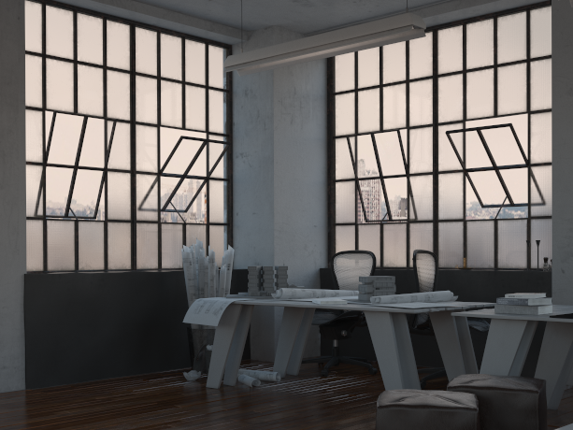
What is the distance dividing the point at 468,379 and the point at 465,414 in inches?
26.9

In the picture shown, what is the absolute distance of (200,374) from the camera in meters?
6.81

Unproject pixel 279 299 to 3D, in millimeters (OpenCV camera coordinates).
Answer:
(-59, 661, 6446)

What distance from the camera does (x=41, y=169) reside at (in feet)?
22.4

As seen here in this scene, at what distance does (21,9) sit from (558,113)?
170 inches

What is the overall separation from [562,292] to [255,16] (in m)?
3.68

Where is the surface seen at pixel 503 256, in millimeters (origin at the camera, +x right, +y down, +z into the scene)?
(1905, 369, 7350)

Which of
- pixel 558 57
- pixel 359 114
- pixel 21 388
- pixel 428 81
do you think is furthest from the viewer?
pixel 359 114

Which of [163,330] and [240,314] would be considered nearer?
[240,314]

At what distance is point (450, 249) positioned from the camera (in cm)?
771

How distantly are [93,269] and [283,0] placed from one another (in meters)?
2.88

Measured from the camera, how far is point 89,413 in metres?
5.37

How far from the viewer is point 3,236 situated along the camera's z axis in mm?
6256

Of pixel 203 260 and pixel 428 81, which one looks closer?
pixel 203 260

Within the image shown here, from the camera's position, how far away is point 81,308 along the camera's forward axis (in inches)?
265

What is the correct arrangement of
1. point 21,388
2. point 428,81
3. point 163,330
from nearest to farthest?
1. point 21,388
2. point 163,330
3. point 428,81

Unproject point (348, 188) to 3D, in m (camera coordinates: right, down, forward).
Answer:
(0.63, -0.27, 8.52)

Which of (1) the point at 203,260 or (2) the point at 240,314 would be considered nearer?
(2) the point at 240,314

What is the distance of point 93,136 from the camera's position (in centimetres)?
710

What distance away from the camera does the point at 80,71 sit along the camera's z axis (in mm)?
7154

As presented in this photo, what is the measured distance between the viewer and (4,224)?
627 cm

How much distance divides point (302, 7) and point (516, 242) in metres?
2.82

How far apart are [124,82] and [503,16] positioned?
3.40 meters
